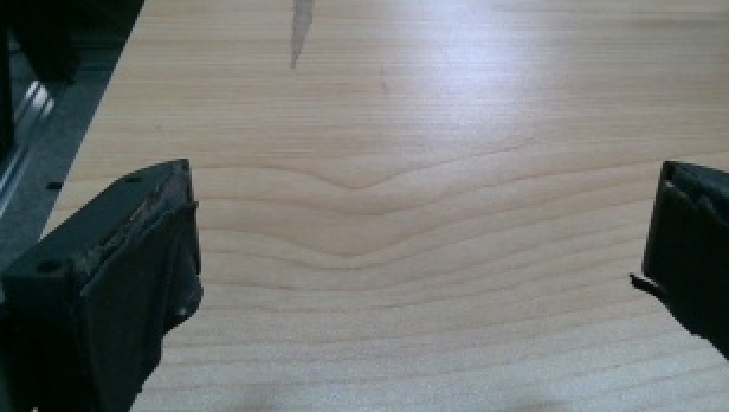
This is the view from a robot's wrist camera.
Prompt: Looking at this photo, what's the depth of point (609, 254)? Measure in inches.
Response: 6.4 in

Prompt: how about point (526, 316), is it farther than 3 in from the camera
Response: yes

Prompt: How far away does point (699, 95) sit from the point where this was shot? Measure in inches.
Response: 8.5 in

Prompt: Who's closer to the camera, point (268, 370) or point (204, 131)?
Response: point (268, 370)

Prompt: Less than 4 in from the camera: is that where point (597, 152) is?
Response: no

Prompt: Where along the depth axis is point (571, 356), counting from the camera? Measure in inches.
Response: 5.5 in

